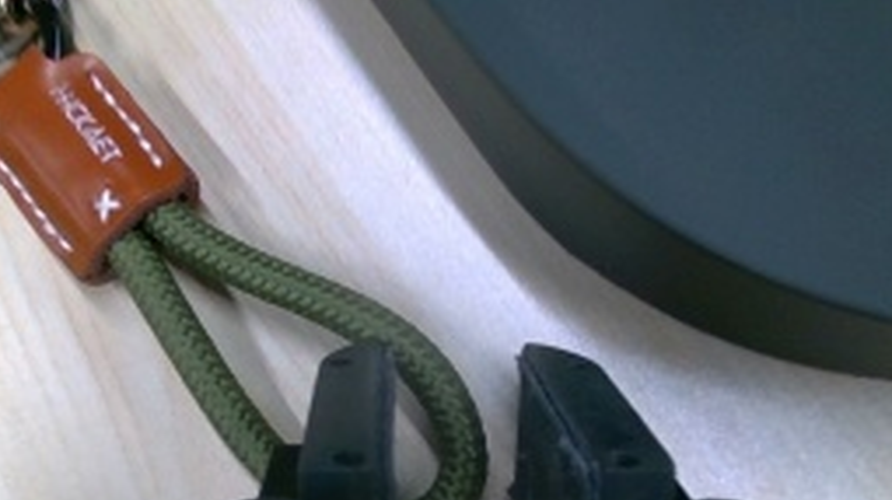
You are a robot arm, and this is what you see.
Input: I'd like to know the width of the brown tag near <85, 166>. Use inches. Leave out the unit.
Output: 1.0
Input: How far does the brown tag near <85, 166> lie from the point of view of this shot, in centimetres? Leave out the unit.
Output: 11.9
